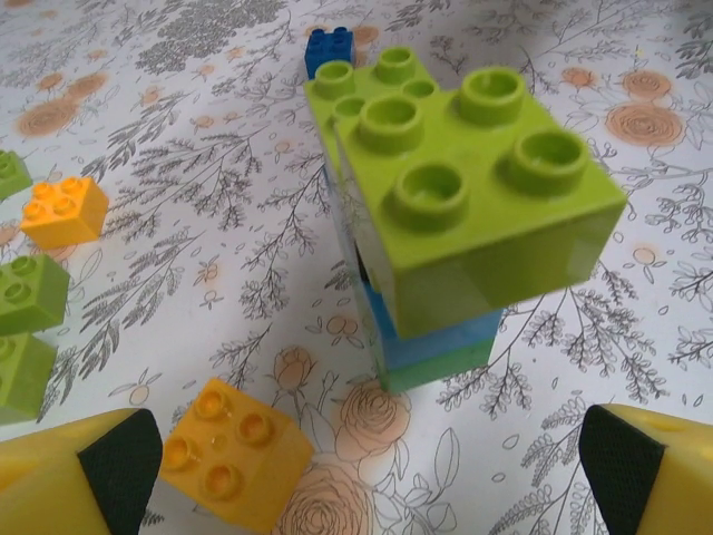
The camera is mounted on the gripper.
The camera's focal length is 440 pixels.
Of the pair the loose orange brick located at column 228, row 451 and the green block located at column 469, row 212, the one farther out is the loose orange brick.
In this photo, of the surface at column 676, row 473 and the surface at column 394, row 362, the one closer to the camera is the surface at column 676, row 473.
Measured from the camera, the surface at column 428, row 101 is 3 inches away.
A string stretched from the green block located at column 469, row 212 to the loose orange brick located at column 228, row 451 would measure 4 inches.
